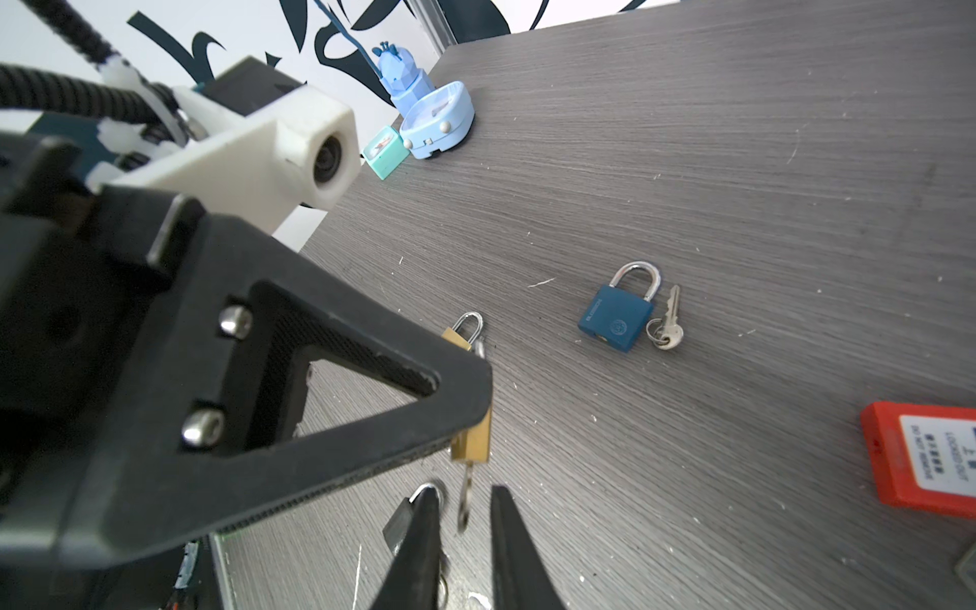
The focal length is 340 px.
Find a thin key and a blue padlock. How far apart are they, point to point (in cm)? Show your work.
Thin key: pixel (672, 333), depth ≈ 21.8 cm
Blue padlock: pixel (615, 318), depth ≈ 23.3 cm
Offset in the image plane ≈ 3.2 cm
Depth offset = 23.3 - 21.8 = 1.5 cm
Distance = √(offset in the image plane² + depth offset²) = √(3.2² + 1.5²) = 3.5 cm
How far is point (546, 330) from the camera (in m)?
0.272
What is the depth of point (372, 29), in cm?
59.4
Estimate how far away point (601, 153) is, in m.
0.326
